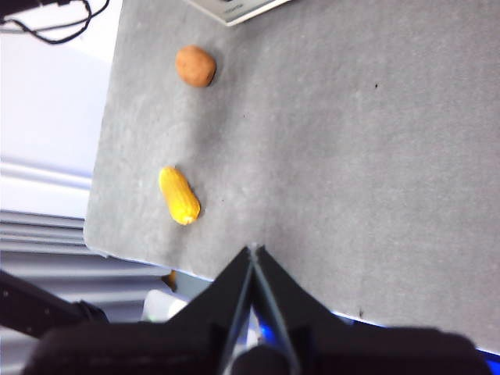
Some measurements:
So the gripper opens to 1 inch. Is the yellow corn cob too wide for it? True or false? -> true
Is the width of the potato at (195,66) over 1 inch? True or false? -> true
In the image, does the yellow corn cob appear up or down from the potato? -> down
